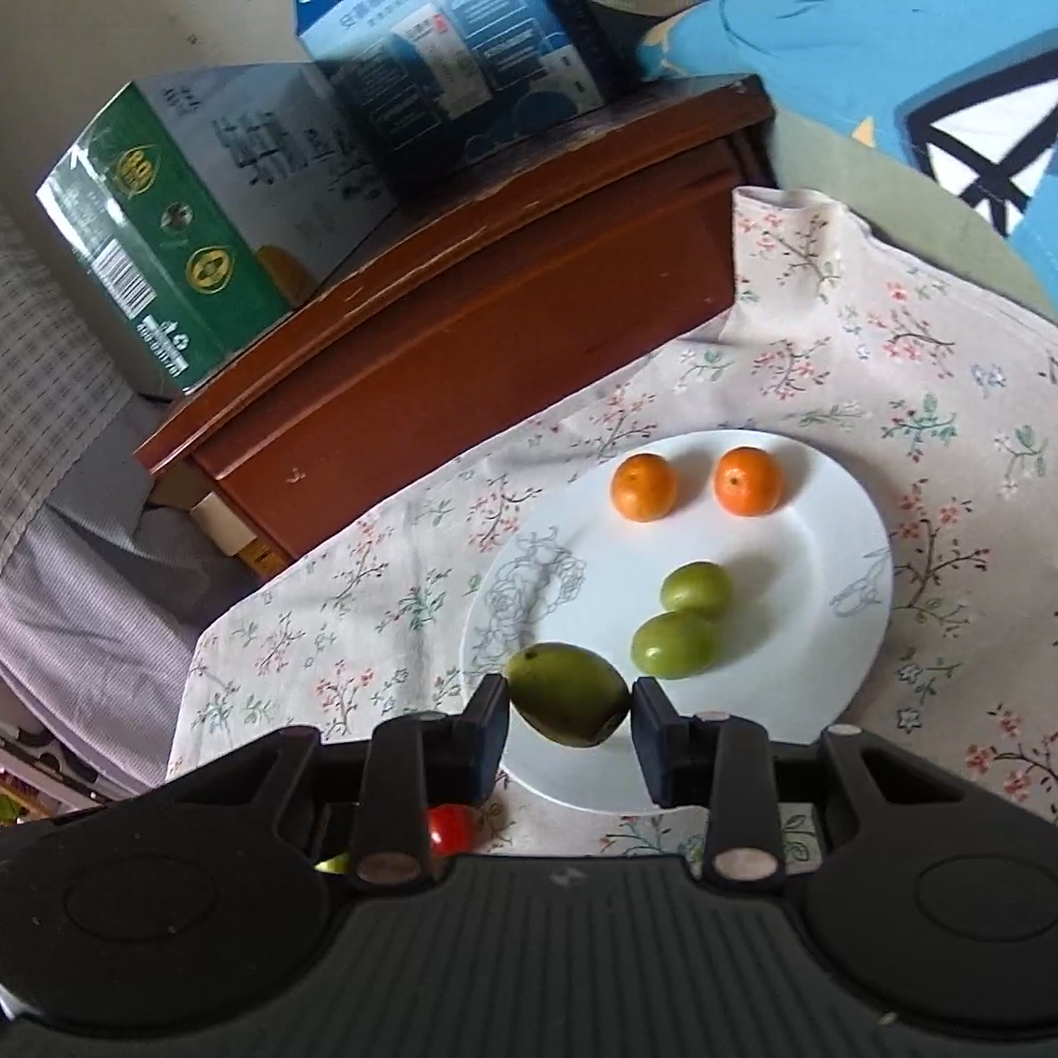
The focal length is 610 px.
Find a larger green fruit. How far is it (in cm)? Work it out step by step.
Pixel: (571, 696)
Edge pixels: (518, 653), (614, 729)
Span in the image = √((614 − 518)² + (729 − 653)²) = 122 px
Physical span ≈ 3.1 cm
Depth = focal length × physical span / span in the image = 610 × 3.1 / 122 = 15.5 cm
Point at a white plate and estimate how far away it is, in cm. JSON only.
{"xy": [580, 574], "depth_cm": 31.1}
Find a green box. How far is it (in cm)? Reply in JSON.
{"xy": [209, 196], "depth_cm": 26.5}
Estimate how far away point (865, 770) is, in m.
0.072
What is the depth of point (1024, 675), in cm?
17.0
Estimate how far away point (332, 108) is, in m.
0.441
